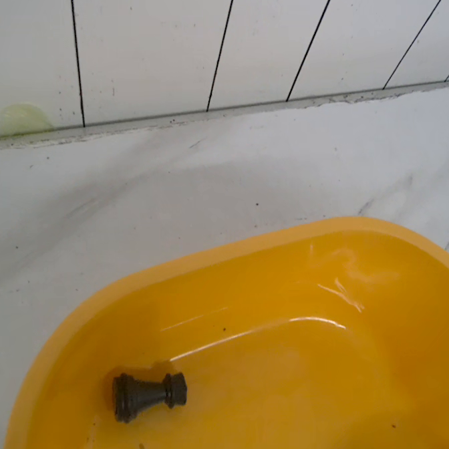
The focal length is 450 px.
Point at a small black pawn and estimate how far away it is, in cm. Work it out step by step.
Position in the image: (139, 395)
Endpoints: (114, 398), (186, 397)
Size in the image = √((186 − 114)² + (398 − 397)²) = 72 px
Real size ≈ 2.8 cm
Distance from the camera = focal length × real size / size in the image = 450 × 2.8 / 72 = 17.5 cm
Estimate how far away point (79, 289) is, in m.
0.196
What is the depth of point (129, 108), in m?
0.257
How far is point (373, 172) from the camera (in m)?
0.255
